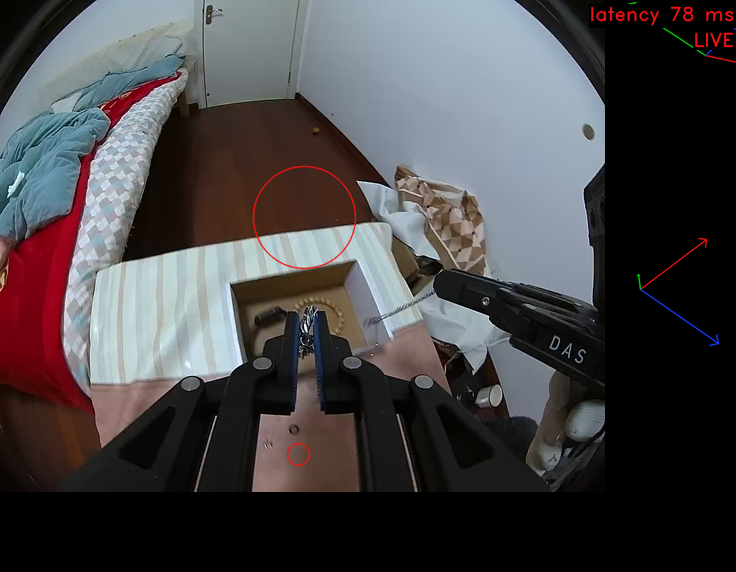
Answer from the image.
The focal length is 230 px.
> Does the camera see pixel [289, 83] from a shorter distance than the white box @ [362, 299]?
Nope
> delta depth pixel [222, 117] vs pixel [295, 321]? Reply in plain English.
Along the optical axis, pixel [222, 117] lies beyond pixel [295, 321] by 145.5 cm.
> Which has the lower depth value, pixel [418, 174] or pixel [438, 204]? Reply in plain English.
From the camera's viewpoint, the closer of pixel [418, 174] and pixel [438, 204] is pixel [438, 204].
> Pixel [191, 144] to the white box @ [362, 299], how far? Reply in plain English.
The distance from pixel [191, 144] to the white box @ [362, 299] is 152.7 cm.
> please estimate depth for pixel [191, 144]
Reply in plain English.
The depth of pixel [191, 144] is 129.7 cm.
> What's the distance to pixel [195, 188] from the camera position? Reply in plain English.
The distance from the camera to pixel [195, 188] comes out to 106.5 cm.
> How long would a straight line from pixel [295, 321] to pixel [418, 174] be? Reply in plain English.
Taking depth into account, pixel [295, 321] and pixel [418, 174] are 103.1 cm apart.
